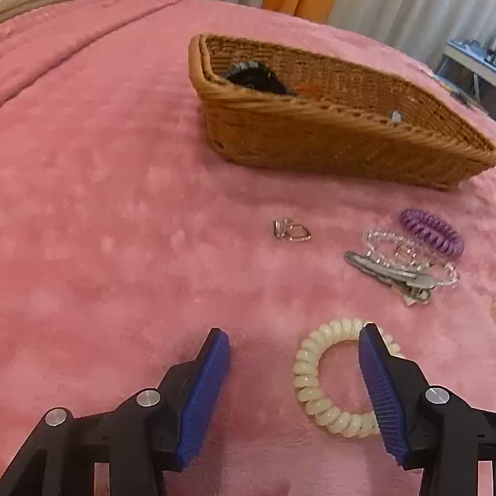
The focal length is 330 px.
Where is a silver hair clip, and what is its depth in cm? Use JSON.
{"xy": [285, 229], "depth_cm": 18.9}
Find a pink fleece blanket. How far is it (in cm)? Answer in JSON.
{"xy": [64, 239], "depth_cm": 13.5}
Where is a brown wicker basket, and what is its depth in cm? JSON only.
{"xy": [336, 126], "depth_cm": 19.1}
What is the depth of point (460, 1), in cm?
152.2
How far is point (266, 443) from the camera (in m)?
0.106
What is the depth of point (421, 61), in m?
1.875
